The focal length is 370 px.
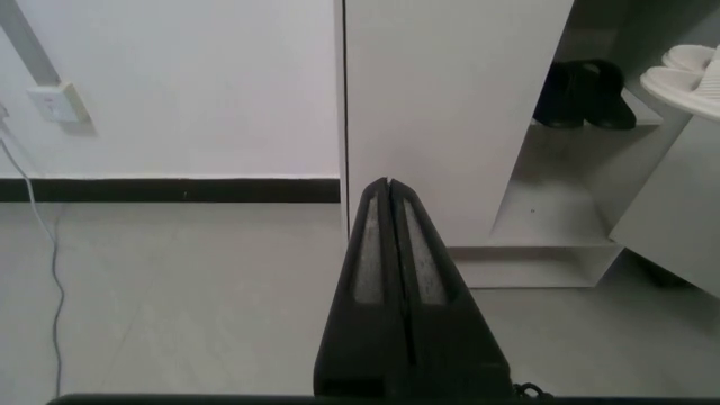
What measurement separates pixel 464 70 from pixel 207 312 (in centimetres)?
66.1

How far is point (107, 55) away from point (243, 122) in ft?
0.934

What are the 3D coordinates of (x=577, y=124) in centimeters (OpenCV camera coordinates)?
(34.6, -13.0, 57.5)

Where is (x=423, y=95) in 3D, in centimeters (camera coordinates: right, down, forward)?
(8.7, -14.8, 48.7)

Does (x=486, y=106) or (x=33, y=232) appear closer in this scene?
(x=486, y=106)

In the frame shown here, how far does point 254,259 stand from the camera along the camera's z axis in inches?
33.52

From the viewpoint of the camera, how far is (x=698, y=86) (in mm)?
298

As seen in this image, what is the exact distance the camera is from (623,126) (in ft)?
1.882

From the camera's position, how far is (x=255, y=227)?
36.03 inches

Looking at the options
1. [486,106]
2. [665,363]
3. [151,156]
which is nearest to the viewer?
[486,106]

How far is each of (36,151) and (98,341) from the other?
502mm

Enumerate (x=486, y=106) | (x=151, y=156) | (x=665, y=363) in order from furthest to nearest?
1. (x=151, y=156)
2. (x=665, y=363)
3. (x=486, y=106)

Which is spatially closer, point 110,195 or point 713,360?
point 713,360

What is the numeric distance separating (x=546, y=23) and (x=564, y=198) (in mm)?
468

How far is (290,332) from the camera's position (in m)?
0.730

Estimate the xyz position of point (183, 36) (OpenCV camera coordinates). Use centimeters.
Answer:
(-33.6, -32.9, 70.8)

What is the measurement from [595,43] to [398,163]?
51.8 centimetres

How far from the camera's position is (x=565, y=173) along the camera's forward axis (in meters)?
0.847

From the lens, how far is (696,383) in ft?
2.241

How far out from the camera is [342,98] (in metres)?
0.477

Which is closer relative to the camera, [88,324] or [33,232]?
[88,324]

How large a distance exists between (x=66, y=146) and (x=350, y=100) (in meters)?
0.780

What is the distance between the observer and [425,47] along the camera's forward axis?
444 mm
